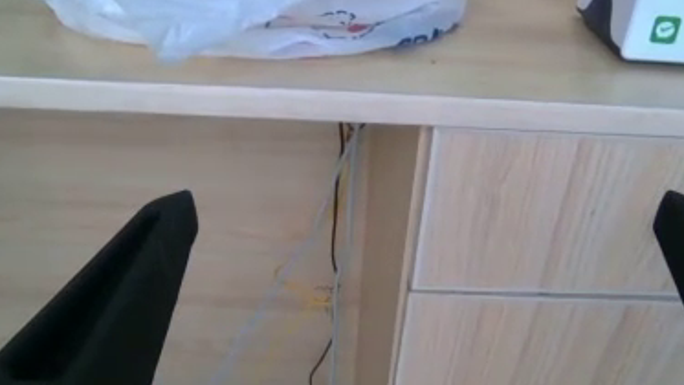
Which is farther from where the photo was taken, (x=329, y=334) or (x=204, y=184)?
(x=329, y=334)

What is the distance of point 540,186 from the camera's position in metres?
0.385

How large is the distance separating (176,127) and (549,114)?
63.4cm

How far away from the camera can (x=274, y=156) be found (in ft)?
2.924

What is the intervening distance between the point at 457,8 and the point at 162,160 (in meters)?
0.592

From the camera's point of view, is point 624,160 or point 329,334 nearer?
point 624,160

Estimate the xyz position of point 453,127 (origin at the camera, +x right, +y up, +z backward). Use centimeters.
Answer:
(6.8, 3.9, -36.1)

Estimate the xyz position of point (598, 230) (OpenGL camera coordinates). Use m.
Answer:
(0.180, -0.026, -0.405)

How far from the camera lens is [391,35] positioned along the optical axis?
1.283ft

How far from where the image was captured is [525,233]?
0.409 m

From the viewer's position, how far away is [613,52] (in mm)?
413

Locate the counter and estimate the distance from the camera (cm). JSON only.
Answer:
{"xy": [22, 77], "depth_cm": 36.1}

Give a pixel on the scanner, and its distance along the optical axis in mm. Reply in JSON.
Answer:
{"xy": [677, 0], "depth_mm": 379}

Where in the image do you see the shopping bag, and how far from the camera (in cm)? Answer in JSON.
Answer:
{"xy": [259, 0], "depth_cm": 31.8}

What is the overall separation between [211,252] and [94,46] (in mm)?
644

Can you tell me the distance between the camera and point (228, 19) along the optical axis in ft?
1.019

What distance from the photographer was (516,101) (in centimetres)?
35.0

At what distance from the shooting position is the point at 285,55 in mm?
378

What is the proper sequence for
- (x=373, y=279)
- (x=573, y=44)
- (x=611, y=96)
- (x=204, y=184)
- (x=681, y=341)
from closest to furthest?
1. (x=611, y=96)
2. (x=573, y=44)
3. (x=681, y=341)
4. (x=373, y=279)
5. (x=204, y=184)

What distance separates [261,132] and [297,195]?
0.381ft
